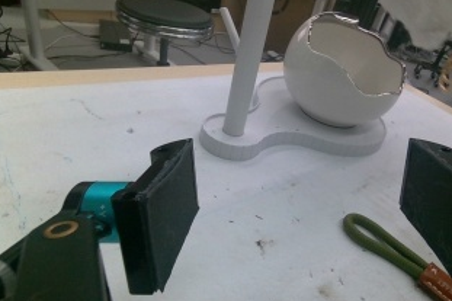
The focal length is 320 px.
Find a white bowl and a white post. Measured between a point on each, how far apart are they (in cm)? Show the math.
White bowl: at (345, 76), depth ≈ 29.7 cm
White post: at (259, 5), depth ≈ 22.9 cm
Gap across the image ≈ 8.5 cm
Depth gap = 29.7 - 22.9 = 6.8 cm
Straight-line distance = √(gap across the image² + depth gap²) = √(8.5² + 6.8²) = 10.9 cm
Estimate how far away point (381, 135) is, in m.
0.377
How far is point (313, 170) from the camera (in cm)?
30.1
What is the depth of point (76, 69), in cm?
162.5
